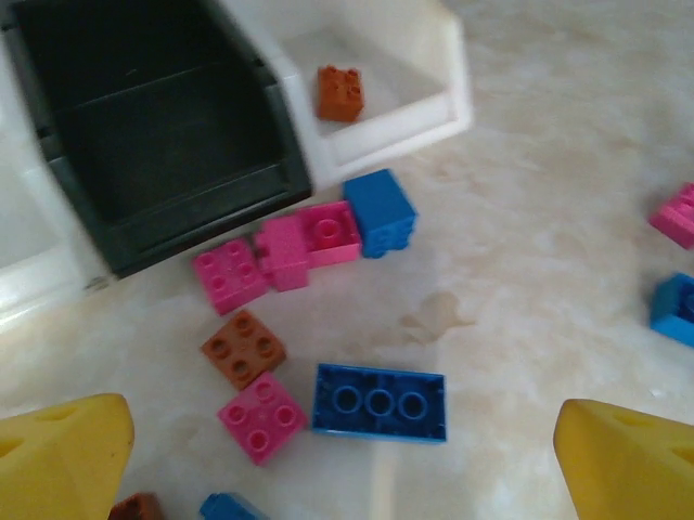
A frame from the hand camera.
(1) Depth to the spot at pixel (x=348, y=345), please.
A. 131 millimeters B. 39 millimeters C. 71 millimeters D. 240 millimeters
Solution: D.
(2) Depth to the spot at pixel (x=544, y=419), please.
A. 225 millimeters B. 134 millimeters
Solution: A.
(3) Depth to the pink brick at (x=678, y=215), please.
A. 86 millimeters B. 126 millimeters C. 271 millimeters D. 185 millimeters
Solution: C.
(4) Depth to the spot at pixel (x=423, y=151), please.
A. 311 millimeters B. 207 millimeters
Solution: A.
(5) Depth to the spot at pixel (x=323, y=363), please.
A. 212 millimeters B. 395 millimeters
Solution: A.
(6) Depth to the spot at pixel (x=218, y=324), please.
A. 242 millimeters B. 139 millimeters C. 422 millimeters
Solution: A.
